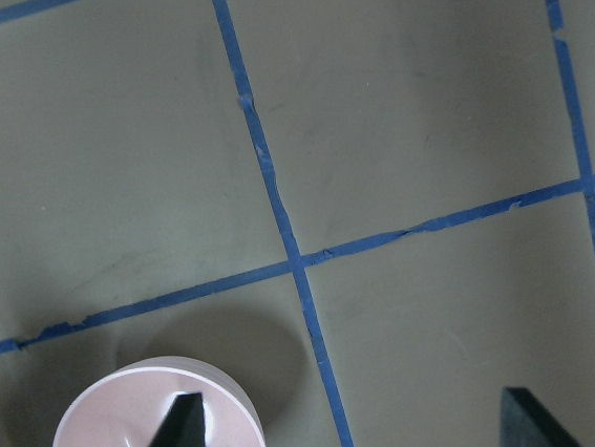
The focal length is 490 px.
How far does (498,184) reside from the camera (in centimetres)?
37.0

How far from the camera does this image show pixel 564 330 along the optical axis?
15.21 inches

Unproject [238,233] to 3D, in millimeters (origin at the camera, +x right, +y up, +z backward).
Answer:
(-46, -8, -382)

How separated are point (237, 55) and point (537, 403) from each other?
0.310m

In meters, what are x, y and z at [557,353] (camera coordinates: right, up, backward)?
(0.214, -0.106, -0.389)

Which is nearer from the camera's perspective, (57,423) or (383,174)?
(383,174)

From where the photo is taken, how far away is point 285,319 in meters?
0.391

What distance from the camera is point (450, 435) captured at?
1.320 feet

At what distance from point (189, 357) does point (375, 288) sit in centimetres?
16.1

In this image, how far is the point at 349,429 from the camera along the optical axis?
0.404m

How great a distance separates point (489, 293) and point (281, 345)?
17.2 cm

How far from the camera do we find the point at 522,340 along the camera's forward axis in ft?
1.274

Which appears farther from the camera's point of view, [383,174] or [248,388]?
[248,388]

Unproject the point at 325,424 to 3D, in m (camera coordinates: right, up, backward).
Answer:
(0.024, -0.167, -0.404)

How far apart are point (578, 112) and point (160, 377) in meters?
0.390

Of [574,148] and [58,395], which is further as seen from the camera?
[58,395]

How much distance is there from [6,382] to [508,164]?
439 millimetres

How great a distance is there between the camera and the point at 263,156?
37.2 centimetres

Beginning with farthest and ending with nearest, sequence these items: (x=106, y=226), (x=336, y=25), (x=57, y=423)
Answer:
(x=57, y=423) → (x=106, y=226) → (x=336, y=25)

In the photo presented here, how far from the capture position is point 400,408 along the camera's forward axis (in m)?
0.400

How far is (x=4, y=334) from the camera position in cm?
39.9

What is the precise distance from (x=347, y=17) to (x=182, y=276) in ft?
0.770

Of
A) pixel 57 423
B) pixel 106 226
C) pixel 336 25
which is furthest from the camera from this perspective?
pixel 57 423
